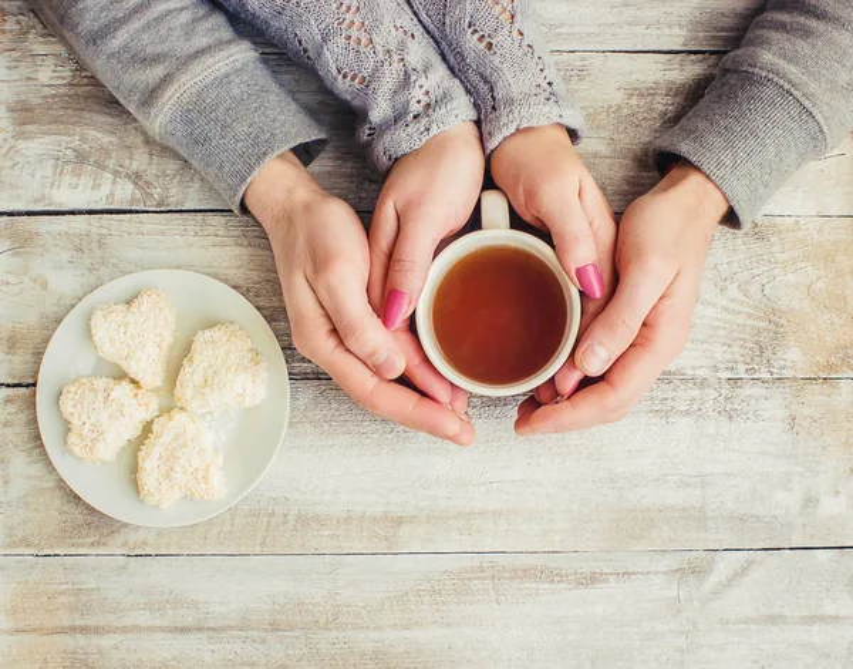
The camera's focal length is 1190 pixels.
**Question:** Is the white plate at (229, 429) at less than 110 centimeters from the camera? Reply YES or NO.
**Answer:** YES.

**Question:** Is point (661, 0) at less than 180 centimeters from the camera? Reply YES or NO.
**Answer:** YES.

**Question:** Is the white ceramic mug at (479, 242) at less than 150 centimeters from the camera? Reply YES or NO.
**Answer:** YES.

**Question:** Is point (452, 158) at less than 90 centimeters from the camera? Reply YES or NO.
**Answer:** YES.

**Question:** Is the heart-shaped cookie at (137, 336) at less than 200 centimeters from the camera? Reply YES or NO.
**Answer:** YES.

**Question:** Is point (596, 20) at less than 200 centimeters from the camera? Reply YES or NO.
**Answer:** YES.

